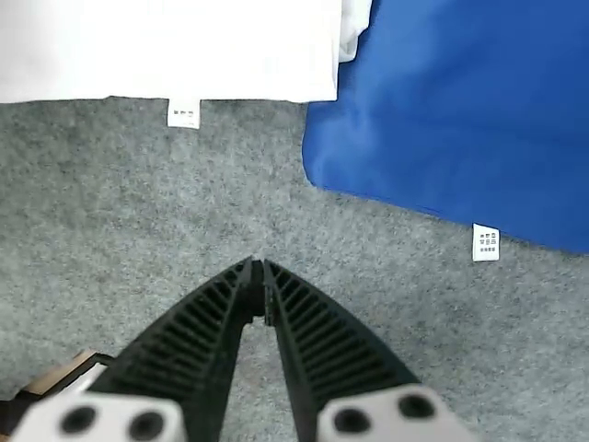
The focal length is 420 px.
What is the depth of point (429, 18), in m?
0.167
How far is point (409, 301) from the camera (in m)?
0.245
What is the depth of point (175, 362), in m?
0.090
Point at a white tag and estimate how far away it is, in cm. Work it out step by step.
Location: (485, 237)
Endpoints: (485, 226), (485, 261)
Apparent size = 261 - 226 = 35 px
True size ≈ 1.8 cm
Distance from the camera = focal length * true size / apparent size = 420 * 1.8 / 35 = 21.6 cm
